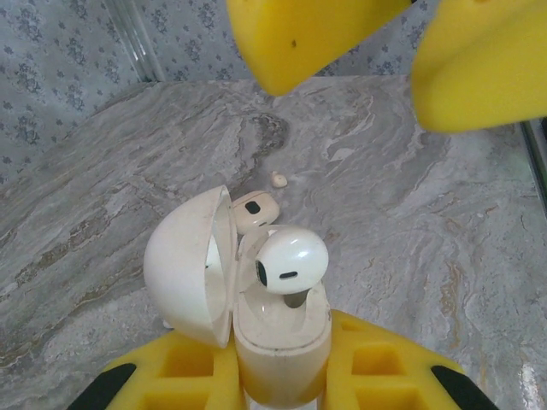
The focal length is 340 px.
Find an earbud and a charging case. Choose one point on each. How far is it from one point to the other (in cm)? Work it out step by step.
Earbud: at (291, 262), depth ≈ 6.4 cm
Charging case: at (206, 289), depth ≈ 6.0 cm
Difference in the image plane ≈ 1.6 cm
Depth difference = 6.4 − 6.0 = 0.4 cm
Distance = √(difference in the image plane² + depth difference²) = √(1.6² + 0.4²) = 1.6 cm
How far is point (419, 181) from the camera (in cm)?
36.4
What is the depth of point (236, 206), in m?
0.351
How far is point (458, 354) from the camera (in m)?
0.233
